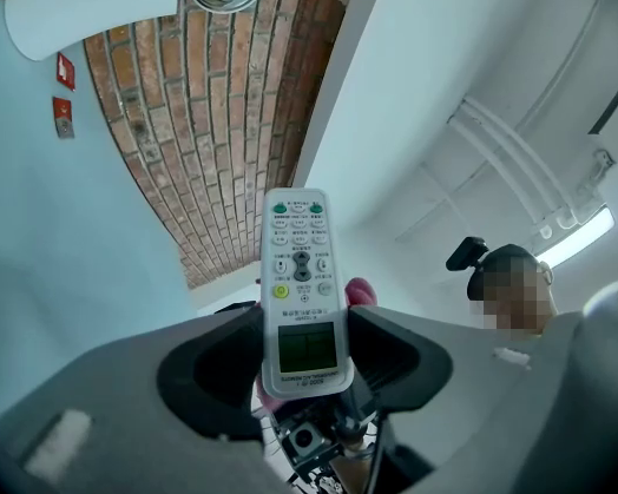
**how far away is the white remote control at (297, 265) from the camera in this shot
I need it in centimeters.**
9.6 centimetres

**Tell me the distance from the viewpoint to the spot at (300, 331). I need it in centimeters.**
8.7 centimetres

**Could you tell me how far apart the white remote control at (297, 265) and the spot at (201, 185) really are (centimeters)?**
71.0 centimetres

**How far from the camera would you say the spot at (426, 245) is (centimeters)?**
225.5 centimetres

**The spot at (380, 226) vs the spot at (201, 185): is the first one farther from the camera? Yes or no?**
yes

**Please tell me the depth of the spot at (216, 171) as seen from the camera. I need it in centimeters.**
59.5 centimetres

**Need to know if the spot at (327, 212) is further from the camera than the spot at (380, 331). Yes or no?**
yes

